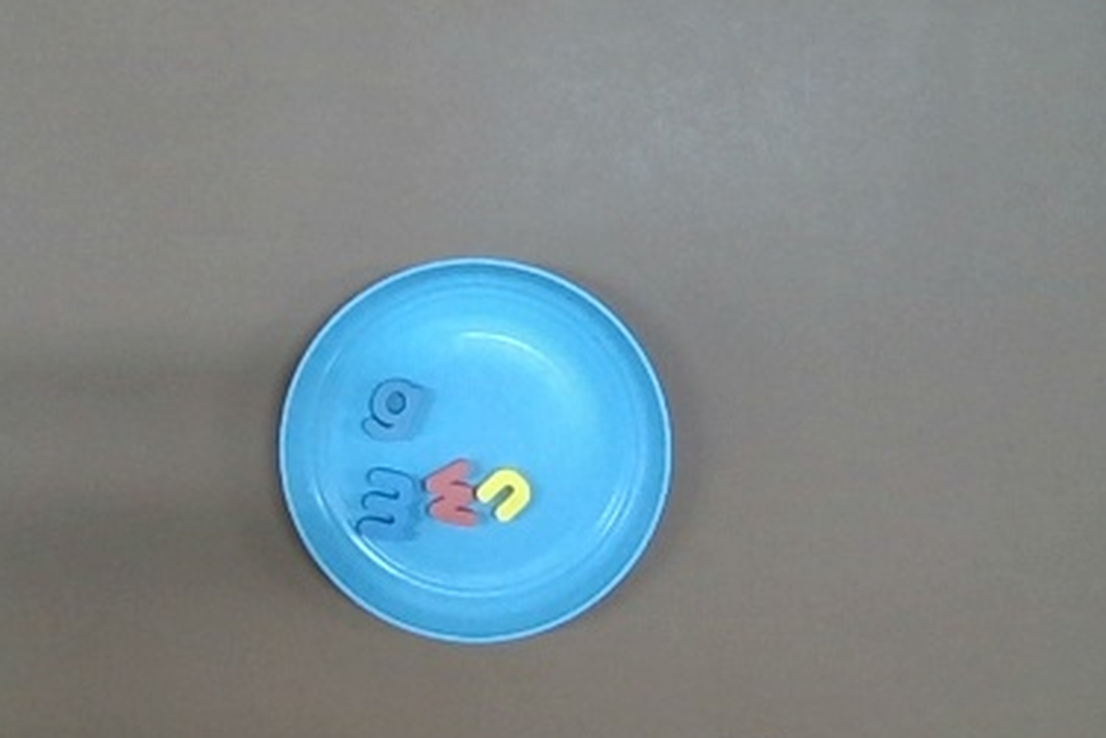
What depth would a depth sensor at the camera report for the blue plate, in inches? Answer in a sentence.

The blue plate has a depth from the camera of 23.1 in.

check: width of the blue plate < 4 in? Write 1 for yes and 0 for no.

0

